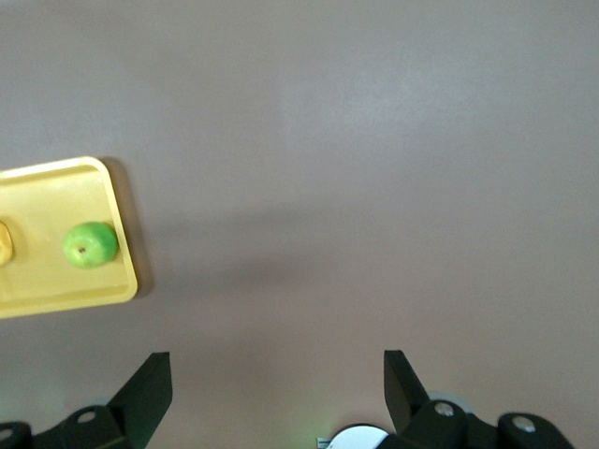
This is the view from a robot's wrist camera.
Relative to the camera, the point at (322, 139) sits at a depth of 0.60 m.
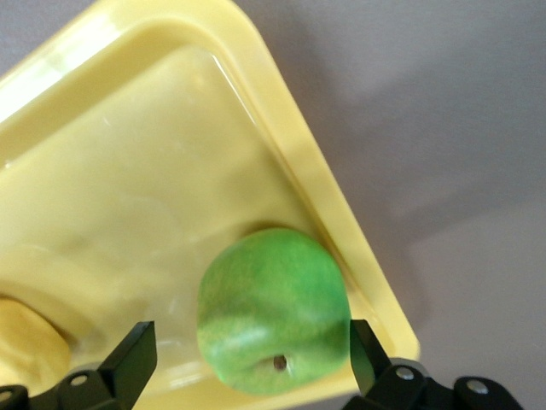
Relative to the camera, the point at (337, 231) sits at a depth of 0.16 m.
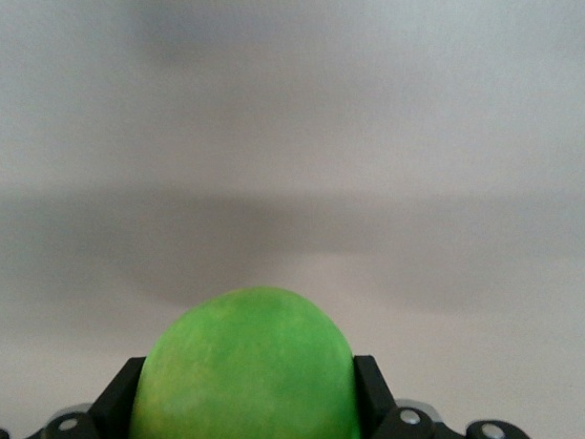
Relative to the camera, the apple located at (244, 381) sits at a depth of 0.12 m.
